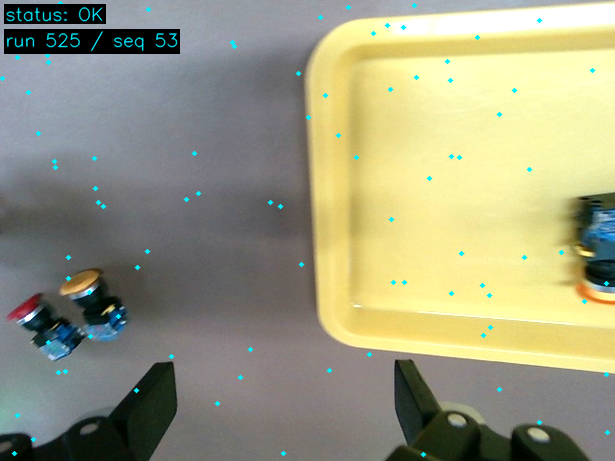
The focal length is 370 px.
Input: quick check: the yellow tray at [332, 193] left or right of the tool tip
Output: Right
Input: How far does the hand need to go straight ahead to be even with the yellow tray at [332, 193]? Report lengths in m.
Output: 0.130 m
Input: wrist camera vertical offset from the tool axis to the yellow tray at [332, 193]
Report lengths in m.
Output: 0.075 m up
